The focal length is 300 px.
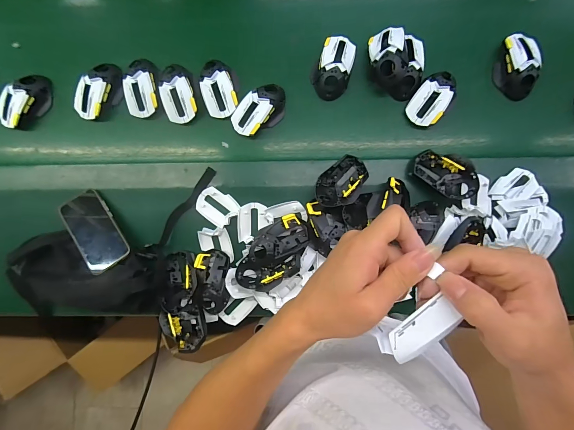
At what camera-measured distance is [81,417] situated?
4.061ft

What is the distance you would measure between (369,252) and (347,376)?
0.173 meters

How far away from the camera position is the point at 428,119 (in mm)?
565

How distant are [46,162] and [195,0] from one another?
1.678 ft

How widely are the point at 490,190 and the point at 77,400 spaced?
161.8 centimetres

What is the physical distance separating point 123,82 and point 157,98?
6.7cm

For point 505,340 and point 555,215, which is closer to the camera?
point 505,340

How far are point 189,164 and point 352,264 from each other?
0.462m

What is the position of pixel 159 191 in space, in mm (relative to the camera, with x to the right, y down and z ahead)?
(-249, -46, 591)

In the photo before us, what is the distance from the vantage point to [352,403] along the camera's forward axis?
29.1 centimetres

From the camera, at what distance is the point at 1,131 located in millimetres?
595

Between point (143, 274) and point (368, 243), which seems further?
point (143, 274)

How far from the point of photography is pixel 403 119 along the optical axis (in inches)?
23.15

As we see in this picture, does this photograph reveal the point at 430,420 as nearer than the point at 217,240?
Yes

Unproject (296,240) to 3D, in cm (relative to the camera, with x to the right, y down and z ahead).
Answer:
(1.7, 4.5, 53.4)

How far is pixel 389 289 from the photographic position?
8.47 inches

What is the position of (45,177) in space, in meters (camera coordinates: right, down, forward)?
(-0.474, -0.074, 0.593)

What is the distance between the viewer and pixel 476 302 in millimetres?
196

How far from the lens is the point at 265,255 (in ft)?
1.742

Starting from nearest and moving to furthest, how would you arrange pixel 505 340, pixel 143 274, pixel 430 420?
pixel 505 340
pixel 430 420
pixel 143 274

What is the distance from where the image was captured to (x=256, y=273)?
569 mm

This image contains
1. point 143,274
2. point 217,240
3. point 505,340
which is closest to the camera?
point 505,340
